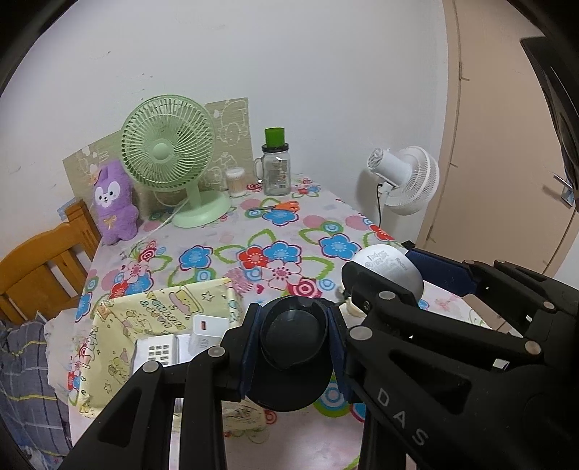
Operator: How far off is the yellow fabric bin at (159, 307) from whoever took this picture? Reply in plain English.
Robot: The yellow fabric bin at (159, 307) has a depth from the camera of 23.7cm.
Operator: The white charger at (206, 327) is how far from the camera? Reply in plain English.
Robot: The z-distance from the camera to the white charger at (206, 327) is 22.4cm.
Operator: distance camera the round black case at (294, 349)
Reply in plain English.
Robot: The camera sees the round black case at (294, 349) at a depth of 10.2cm.
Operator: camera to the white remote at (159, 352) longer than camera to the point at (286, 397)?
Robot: yes
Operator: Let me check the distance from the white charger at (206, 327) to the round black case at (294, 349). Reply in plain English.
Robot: The straight-line distance between the white charger at (206, 327) and the round black case at (294, 349) is 15.8cm.
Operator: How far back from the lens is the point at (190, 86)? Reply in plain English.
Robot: The estimated depth of the point at (190, 86) from the camera is 43.3cm.
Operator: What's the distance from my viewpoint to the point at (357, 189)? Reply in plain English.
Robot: The camera is separated from the point at (357, 189) by 92.1cm.
